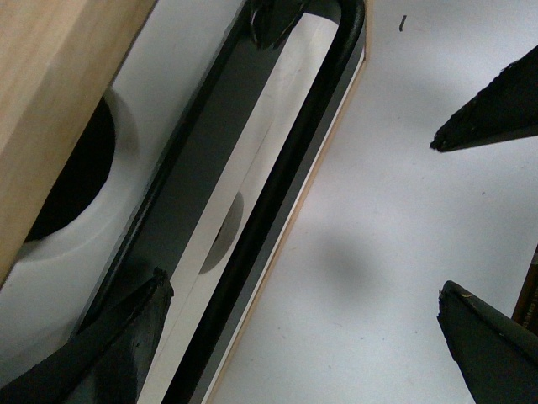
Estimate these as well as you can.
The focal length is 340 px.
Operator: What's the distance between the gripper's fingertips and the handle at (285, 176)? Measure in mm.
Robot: 31 mm
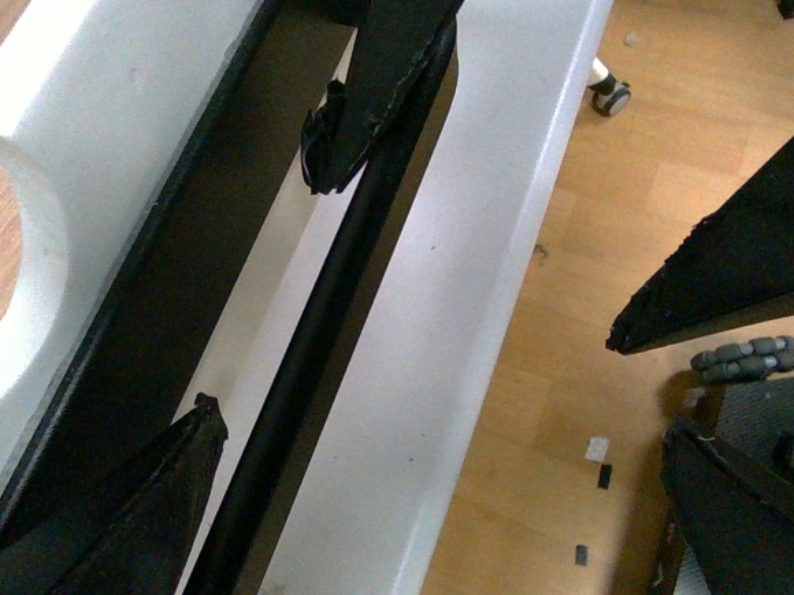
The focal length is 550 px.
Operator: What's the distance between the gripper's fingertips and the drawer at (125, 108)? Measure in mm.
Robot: 70 mm
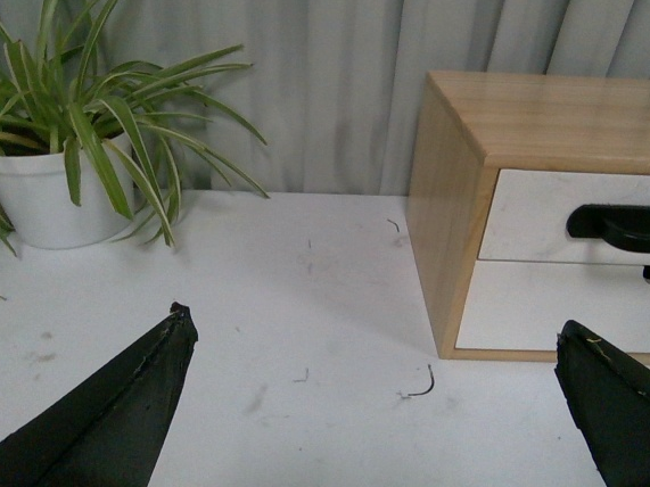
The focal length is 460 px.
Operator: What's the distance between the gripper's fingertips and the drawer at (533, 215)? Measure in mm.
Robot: 282 mm
